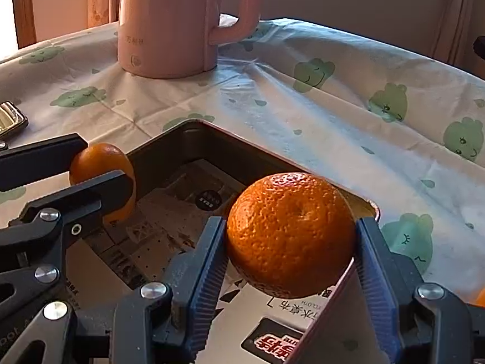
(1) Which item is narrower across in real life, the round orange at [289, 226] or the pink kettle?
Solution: round orange
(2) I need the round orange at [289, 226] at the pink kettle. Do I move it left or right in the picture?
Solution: left
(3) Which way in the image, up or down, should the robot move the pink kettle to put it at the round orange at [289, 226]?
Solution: down
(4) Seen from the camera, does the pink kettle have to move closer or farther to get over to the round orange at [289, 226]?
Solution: closer
